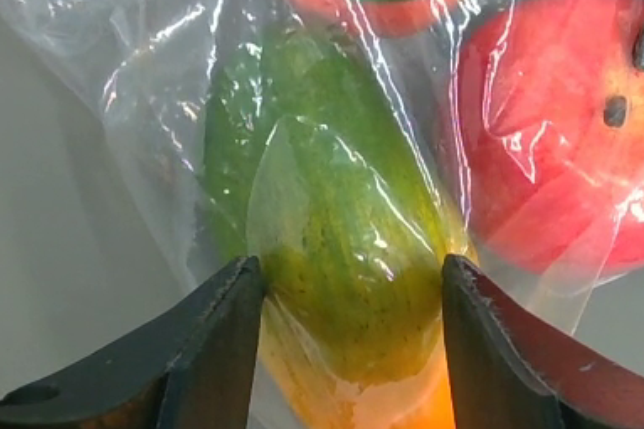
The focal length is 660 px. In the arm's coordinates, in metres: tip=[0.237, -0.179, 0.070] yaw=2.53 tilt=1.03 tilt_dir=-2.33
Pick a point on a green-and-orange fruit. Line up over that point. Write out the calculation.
Green-and-orange fruit: pixel (337, 239)
Going straight down, the gripper lands at: (349, 272)
Error right in the image ~ -0.004 m
Error up in the image ~ 0.007 m
Image right, in the arm's axes = (cos(yaw), sin(yaw)) = (cos(2.53), sin(2.53)) = (-0.819, 0.574)
Image up, in the arm's axes = (-sin(yaw), cos(yaw)) = (-0.574, -0.819)
Move = error right * image right + error up * image up = -0.004 * (-0.819, 0.574) + 0.007 * (-0.574, -0.819) = (-0.001, -0.008) m
Goal = tip + move = (0.237, -0.179) + (-0.001, -0.008) = (0.236, -0.187) m
Distance to move = sqrt((-0.001)**2 + (-0.008)**2) = 0.008 m
Already lined up (within 0.02 m)? 0.008 < 0.02, so yes
